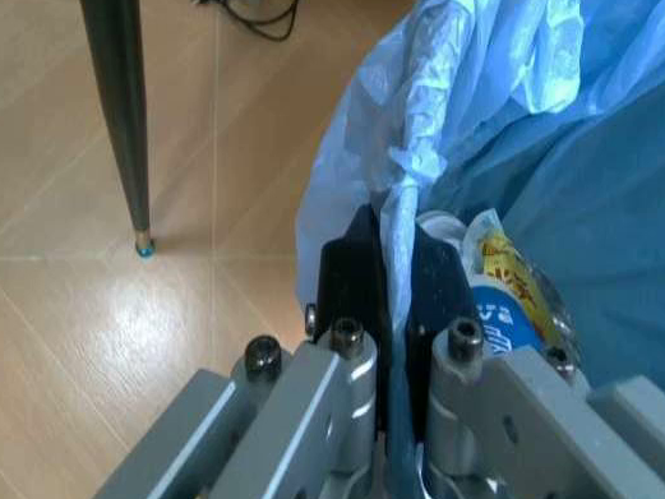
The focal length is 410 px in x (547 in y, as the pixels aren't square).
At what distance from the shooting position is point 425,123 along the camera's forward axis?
0.113 meters

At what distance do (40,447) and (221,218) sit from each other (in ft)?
1.344

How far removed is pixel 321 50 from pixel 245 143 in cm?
24.8

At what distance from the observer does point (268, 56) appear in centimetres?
90.3

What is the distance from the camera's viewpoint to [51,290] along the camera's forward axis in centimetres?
73.1

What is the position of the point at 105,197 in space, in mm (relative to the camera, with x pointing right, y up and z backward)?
(-423, 74, -776)

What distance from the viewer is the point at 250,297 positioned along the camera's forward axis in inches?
32.07

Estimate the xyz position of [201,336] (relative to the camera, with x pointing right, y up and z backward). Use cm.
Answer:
(-24.5, -12.1, -78.2)

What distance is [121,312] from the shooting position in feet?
2.474

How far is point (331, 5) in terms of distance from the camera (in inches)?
37.91

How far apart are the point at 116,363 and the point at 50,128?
0.351 meters

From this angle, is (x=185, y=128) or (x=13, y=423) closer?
(x=13, y=423)

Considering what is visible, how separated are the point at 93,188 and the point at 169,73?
0.741 ft

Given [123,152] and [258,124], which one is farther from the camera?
[258,124]

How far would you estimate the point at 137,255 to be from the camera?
776mm

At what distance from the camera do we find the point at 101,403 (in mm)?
725

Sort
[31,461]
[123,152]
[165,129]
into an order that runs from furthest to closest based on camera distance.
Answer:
1. [165,129]
2. [31,461]
3. [123,152]
